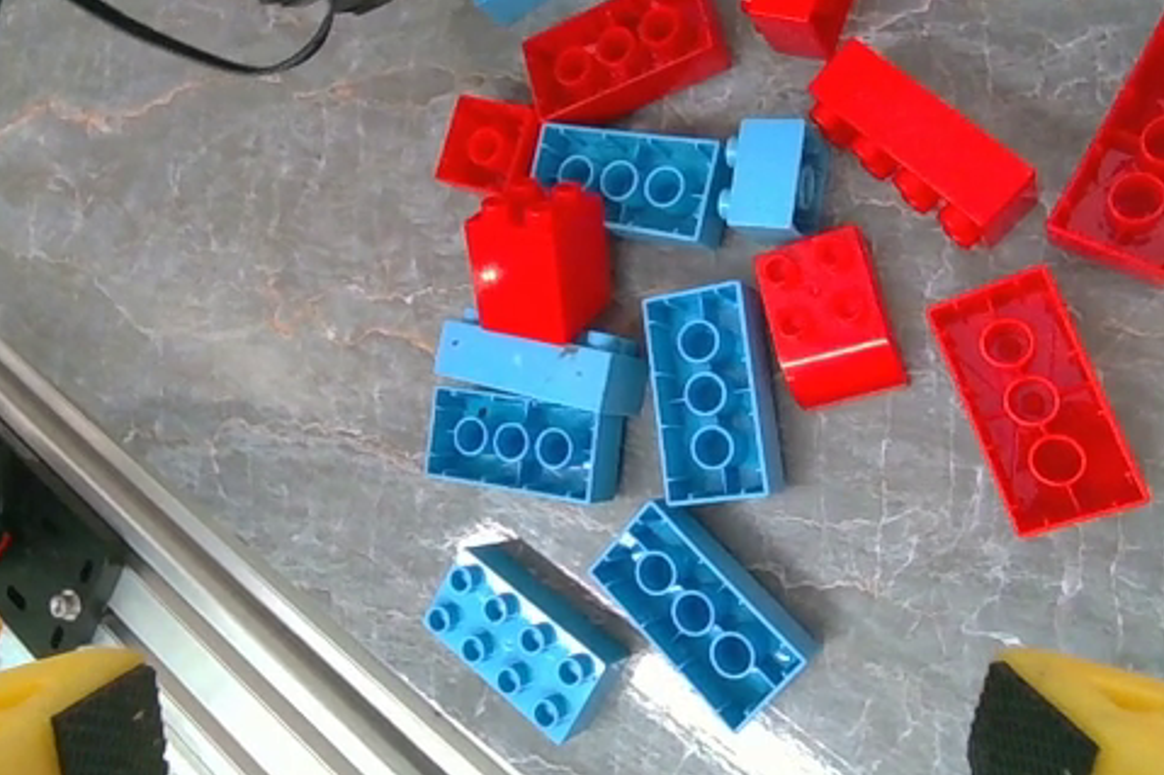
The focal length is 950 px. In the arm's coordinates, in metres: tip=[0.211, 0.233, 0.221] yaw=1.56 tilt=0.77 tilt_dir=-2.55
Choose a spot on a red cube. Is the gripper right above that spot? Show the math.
Red cube: pixel (540, 256)
Spot straight below the gripper: (910, 554)
Offset right in the image ≈ -0.091 m
Offset up in the image ≈ 0.088 m
Image right, in the arm's axes = (cos(yaw), sin(yaw)) = (cos(1.56), sin(1.56)) = (0.011, 1.000)
Image up, in the arm's axes = (-sin(yaw), cos(yaw)) = (-1.000, 0.011)
Move = offset right * image right + offset up * image up = -0.091 * (0.011, 1.000) + 0.088 * (-1.000, 0.011) = (-0.089, -0.090) m
Target = tip + move = (0.211, 0.233) + (-0.089, -0.090) = (0.122, 0.143) m
Length of the move = sqrt((-0.089)^2 + (-0.090)^2) = 0.127 m
Lined up (within 0.02 m)? 0.127 >= 0.02, so no
